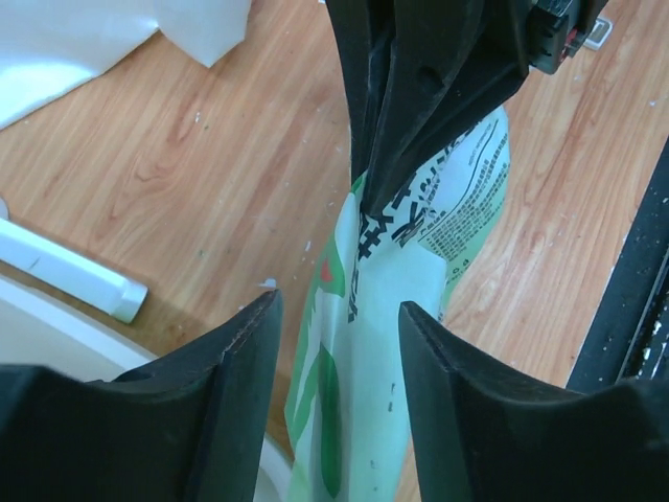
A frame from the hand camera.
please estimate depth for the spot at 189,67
36.1 centimetres
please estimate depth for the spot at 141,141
35.3 centimetres
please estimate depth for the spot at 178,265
32.8 centimetres
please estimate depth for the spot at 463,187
21.9 centimetres
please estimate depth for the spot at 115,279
30.8 centimetres
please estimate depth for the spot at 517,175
31.3 centimetres
